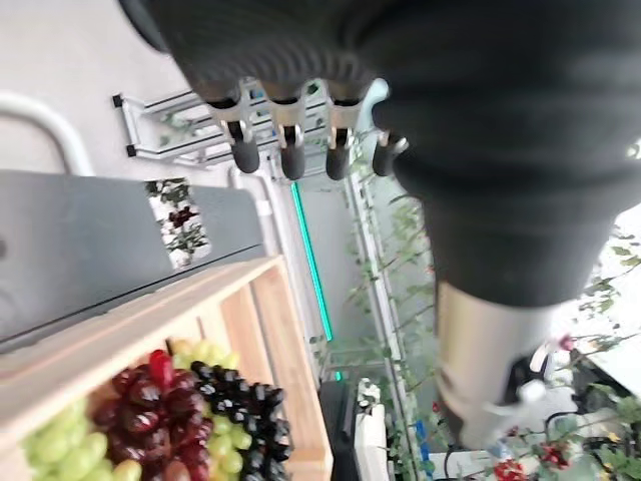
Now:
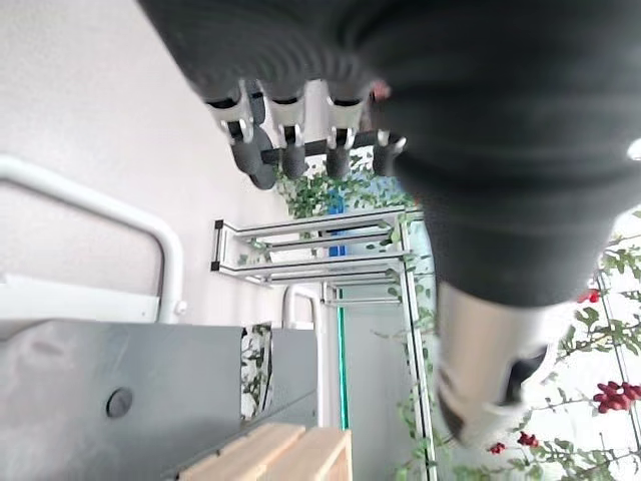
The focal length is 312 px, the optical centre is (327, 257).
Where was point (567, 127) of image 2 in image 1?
on the gripper
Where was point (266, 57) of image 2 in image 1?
on the gripper
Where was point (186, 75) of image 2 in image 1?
on the gripper
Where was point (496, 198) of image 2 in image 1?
on the gripper
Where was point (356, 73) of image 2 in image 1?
on the gripper
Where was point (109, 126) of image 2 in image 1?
out of view
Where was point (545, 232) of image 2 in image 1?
on the gripper
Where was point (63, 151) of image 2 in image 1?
out of view
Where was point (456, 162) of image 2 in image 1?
on the gripper
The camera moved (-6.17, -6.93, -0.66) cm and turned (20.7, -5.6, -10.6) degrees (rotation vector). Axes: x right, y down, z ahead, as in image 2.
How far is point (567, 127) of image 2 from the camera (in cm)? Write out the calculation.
Match in image 1: it moves with the camera, so can't triangulate
Depth ≈ 5.2 cm
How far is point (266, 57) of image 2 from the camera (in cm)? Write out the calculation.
Match in image 1: it moves with the camera, so can't triangulate
Depth ≈ 8.1 cm
